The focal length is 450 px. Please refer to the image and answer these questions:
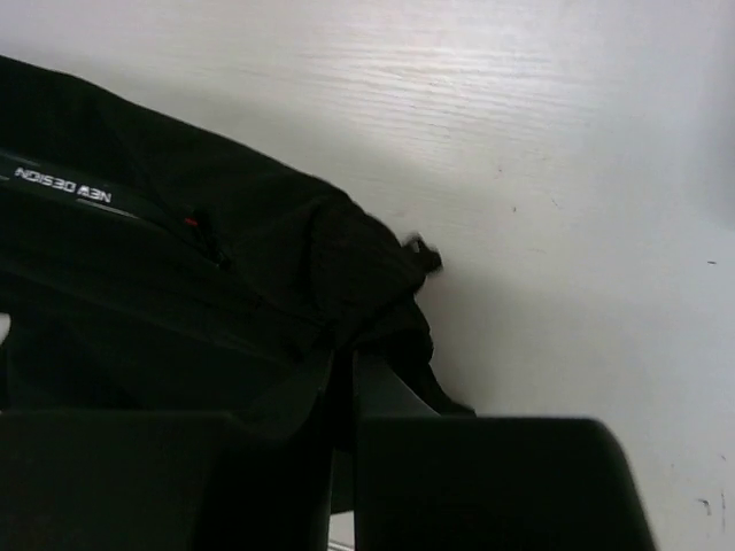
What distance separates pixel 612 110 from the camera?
0.27 m

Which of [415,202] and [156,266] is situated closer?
[156,266]

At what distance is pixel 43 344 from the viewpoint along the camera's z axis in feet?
1.01

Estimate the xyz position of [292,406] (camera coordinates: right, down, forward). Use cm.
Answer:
(-1.4, 2.2, 8.1)

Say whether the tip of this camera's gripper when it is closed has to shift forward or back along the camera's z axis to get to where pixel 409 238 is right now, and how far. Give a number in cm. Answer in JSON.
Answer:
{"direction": "forward", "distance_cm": 17.2}

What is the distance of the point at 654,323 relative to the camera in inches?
11.70

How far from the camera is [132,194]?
0.24m

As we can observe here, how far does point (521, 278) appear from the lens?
31.1 centimetres

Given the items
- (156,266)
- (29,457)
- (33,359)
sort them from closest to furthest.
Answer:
(29,457)
(156,266)
(33,359)

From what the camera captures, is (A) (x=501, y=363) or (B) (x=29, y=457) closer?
(B) (x=29, y=457)

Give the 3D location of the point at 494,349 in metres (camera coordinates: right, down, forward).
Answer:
(0.092, 0.049, 0.327)

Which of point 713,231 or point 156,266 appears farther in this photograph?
point 713,231

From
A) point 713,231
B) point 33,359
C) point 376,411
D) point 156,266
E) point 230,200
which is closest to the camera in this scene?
point 376,411

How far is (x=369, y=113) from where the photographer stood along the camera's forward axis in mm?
308

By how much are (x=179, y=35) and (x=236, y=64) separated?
4.9 centimetres

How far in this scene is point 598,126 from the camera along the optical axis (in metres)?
0.28

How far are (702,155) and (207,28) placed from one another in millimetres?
337

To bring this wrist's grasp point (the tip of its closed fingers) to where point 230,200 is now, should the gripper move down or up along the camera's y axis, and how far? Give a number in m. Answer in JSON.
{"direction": "up", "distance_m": 0.055}

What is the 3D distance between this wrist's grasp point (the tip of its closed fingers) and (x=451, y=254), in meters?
0.18

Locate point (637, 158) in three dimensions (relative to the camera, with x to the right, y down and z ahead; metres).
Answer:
(0.168, -0.077, 0.277)

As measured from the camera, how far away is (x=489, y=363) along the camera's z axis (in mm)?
331

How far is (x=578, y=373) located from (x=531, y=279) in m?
0.08

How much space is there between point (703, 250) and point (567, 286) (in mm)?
83

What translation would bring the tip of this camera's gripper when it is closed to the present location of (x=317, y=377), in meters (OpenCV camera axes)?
(-0.005, 0.004, -0.052)

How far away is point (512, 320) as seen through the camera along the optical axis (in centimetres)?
31.9

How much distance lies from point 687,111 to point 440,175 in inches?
5.90

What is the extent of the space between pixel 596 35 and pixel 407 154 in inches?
5.22
